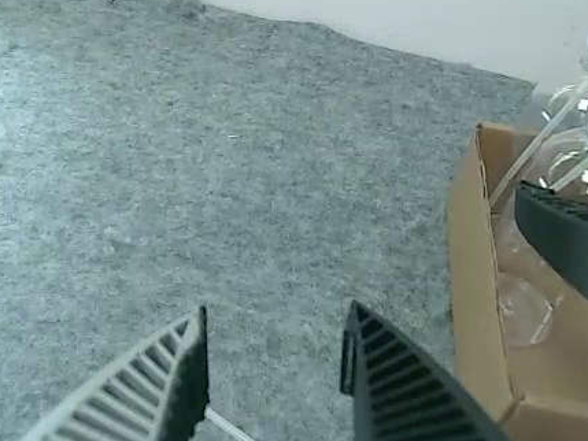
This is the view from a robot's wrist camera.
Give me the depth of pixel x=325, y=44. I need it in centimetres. Estimated at 44.9 cm.
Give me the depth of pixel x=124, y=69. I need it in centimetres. Estimated at 40.2 cm.
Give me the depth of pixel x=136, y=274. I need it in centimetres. Estimated at 28.4 cm.
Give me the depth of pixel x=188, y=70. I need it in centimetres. Estimated at 41.0 cm.
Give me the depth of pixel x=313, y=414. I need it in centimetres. Estimated at 24.7 cm.
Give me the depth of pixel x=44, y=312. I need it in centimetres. Estimated at 26.4 cm.
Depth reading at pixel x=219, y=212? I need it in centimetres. 31.9 cm, roughly.
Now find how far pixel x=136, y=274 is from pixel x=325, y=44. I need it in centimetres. roughly 24.4 cm
